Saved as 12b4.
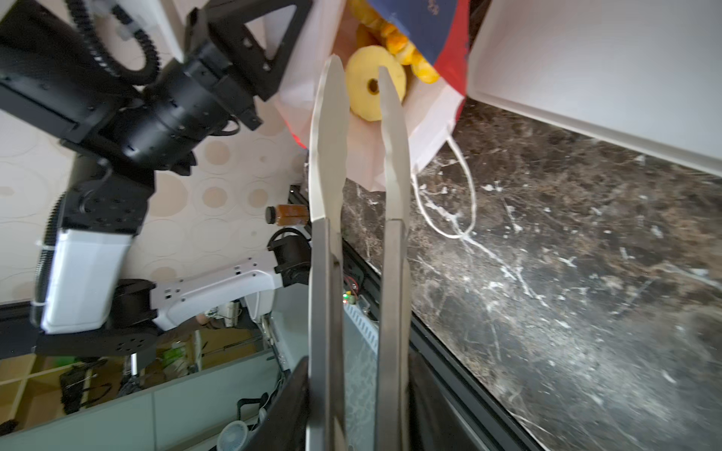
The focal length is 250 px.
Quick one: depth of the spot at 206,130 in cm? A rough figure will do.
24
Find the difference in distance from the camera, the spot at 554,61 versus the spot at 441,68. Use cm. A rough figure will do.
6
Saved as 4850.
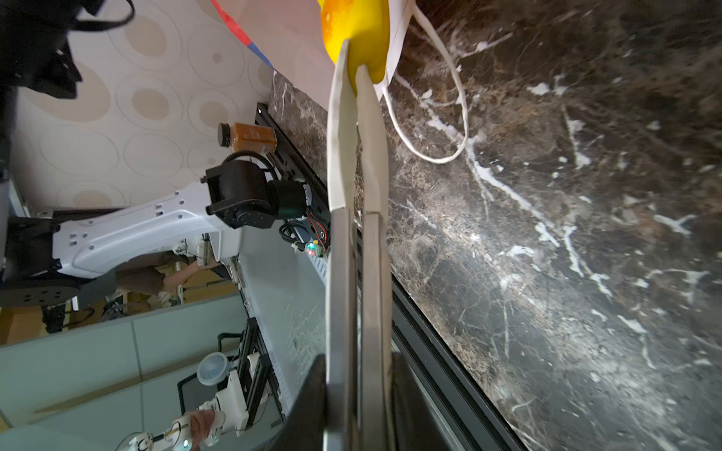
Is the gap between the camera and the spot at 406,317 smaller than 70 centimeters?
yes
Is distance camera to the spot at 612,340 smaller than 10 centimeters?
no
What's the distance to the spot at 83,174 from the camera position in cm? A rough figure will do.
51
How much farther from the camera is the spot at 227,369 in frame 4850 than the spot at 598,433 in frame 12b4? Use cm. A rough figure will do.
178
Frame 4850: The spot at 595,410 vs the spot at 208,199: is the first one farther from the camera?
no
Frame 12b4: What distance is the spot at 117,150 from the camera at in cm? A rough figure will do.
22
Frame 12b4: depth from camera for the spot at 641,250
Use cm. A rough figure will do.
22
